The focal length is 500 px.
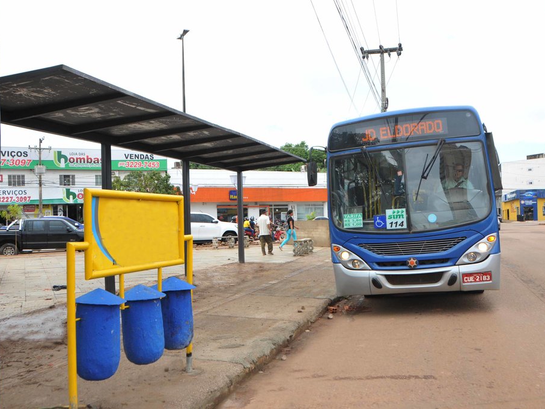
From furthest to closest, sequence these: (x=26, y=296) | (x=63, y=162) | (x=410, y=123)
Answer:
(x=63, y=162) → (x=26, y=296) → (x=410, y=123)

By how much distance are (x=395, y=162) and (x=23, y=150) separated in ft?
138

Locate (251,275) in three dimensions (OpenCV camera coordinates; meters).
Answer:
(-0.54, 1.82, 12.87)

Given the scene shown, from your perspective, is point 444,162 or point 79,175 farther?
point 79,175

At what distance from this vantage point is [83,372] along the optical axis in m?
3.48

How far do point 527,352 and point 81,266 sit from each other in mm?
13498

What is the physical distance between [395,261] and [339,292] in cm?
108

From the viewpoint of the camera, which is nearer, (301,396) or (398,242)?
(301,396)

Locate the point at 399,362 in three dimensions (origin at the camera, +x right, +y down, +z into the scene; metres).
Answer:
(1.32, 1.64, 5.13)

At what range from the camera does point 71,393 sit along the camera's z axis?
349 cm

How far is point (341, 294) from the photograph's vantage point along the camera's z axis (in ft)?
26.2

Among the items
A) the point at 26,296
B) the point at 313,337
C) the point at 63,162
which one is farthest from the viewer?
the point at 63,162

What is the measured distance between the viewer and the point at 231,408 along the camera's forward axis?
4.16m

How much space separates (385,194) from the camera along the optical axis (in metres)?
7.73

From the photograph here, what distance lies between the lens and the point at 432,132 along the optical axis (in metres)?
7.75

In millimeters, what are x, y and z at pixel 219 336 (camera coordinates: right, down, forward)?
(-670, 1655, 6264)

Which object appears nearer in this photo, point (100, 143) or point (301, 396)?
point (301, 396)

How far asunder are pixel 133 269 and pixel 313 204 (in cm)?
4384

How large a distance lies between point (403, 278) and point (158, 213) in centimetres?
435

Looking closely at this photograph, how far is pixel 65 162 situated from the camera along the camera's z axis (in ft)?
142

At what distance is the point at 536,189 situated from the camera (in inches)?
2895

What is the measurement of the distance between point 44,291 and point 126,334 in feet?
25.4

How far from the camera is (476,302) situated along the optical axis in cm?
832
